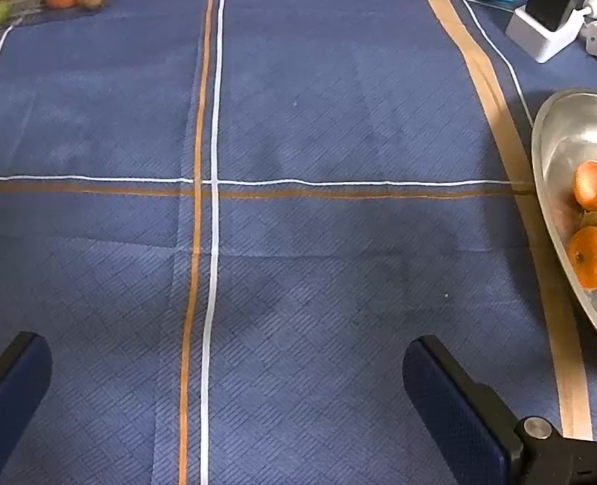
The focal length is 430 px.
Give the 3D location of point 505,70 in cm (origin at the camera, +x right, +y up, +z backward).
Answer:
(17.7, 13.5, -29.9)

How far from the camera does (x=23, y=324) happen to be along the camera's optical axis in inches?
7.28

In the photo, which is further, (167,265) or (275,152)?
(275,152)

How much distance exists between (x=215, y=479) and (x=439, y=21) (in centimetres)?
37.8

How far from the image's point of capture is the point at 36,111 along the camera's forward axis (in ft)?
0.805

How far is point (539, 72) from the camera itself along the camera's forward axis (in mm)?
319

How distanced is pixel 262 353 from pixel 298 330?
0.021 m

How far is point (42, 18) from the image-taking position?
11.52 inches

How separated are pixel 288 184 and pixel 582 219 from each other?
20.9 cm

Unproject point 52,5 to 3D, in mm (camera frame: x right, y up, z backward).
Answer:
(-217, 216, -292)

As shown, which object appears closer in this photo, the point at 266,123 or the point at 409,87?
the point at 266,123

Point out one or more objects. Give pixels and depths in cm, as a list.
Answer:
- plate [569,119]: 27.1 cm

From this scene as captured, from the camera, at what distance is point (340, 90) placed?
274 mm

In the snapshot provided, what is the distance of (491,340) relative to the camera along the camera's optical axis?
0.688 ft

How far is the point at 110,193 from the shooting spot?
0.224 meters

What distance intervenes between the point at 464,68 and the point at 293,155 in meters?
0.166

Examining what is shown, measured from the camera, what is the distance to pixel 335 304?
21.0 cm

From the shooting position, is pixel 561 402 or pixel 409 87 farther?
pixel 409 87
